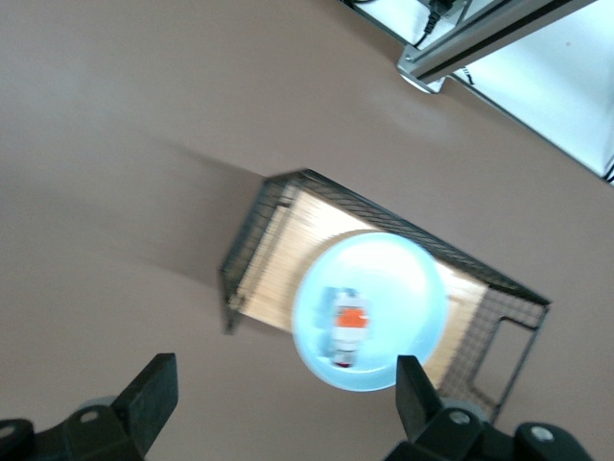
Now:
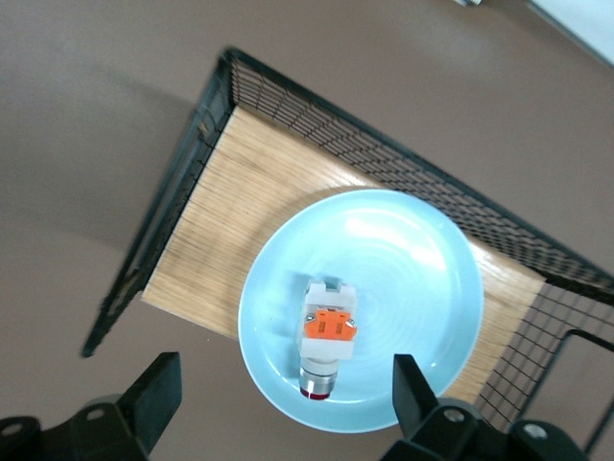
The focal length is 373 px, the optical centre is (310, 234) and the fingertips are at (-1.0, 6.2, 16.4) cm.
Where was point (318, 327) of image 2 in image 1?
[343, 320]
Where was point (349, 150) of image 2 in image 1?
[361, 210]
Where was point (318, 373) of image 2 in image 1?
[344, 349]
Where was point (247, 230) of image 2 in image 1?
[297, 260]
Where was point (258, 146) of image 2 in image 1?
[304, 207]
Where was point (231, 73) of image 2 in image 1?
[302, 177]
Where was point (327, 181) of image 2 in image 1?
[347, 226]
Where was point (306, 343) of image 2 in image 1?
[336, 330]
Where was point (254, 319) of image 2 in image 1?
[302, 317]
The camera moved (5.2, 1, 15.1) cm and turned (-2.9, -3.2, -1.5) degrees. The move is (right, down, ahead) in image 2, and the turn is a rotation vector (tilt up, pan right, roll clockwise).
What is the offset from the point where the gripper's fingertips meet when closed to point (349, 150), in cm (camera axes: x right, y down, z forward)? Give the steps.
Match in image 1: (361, 210)
Lens distortion: small
Corrected for the turn = (361, 210) rotated by (2.9, 3.2, 1.5) degrees = (384, 192)
Disparity in y = 192 − 150 = 42 px
Pixels from centre = 192 − 234 = -42 px
Depth = (focal length × move down − pixels from centre × move ahead) ÷ disparity = (373 × 1 − (-42) × 15.1) ÷ 42 = (373 − (-634.2)) ÷ 42 = 1007.2 ÷ 42 = 24.0 cm
Right of the camera = (x − centre x) × depth ÷ focal length = (349 − 310) × 24.0 ÷ 373 = 2.5 cm
Down from the camera = (y − centre y) × depth ÷ focal length = (150 − 234) × 24.0 ÷ 373 = -5.4 cm
Offset = (right, down, depth) − fingertips = (2.5, -5.4, 24.0) − (-1.0, 6.2, 16.4) = (3.5, -11.6, 7.6) cm
Between the fingers? no
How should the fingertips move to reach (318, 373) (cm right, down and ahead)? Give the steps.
Match in image 1: (344, 349)
Lens distortion: small
Corrected for the turn = (344, 349) rotated by (2.9, 3.2, 1.5) degrees = (362, 330)
Disparity in x = 362 − 318 = 44 px
Pixels from centre = 362 − 310 = 52 px
Depth = (focal length × move right − pixels from centre × move ahead) ÷ disparity = (373 × 5.2 − 52 × 15.1) ÷ 44 = (1939.6 − 785.2) ÷ 44 = 1154.4 ÷ 44 = 26.2 cm
Right of the camera = (x − centre x) × depth ÷ focal length = (318 − 310) × 26.2 ÷ 373 = 0.6 cm
Down from the camera = (y − centre y) × depth ÷ focal length = (373 − 234) × 26.2 ÷ 373 = 9.8 cm
Offset = (right, down, depth) − fingertips = (0.6, 9.8, 26.2) − (-1.0, 6.2, 16.4) = (1.6, 3.6, 9.8) cm
Between the fingers? no
